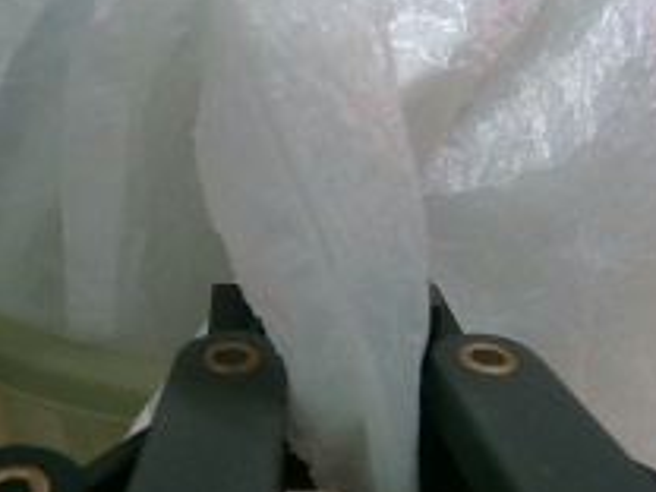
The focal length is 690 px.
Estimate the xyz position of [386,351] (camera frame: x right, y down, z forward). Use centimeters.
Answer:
(0.6, 1.1, 7.5)

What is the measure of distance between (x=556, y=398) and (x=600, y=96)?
0.224 feet

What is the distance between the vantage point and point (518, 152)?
0.109m

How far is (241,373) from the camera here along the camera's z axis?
0.070 meters

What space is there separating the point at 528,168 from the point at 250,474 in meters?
0.072

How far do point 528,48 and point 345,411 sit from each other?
2.94 inches

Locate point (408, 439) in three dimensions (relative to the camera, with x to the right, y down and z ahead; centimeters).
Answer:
(0.8, 2.0, 7.4)

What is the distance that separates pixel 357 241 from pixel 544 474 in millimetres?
29

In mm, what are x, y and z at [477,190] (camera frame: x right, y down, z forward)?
(22, -8, 106)

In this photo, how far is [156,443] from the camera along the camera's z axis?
5.9cm

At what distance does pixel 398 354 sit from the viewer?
7.5 centimetres

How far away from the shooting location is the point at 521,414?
0.213 feet

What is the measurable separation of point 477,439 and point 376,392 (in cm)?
1.4

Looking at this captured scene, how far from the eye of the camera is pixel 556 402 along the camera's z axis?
0.220 feet

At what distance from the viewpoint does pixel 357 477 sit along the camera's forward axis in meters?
0.076

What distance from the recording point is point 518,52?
0.384 feet

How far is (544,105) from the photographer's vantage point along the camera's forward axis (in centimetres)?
11.4
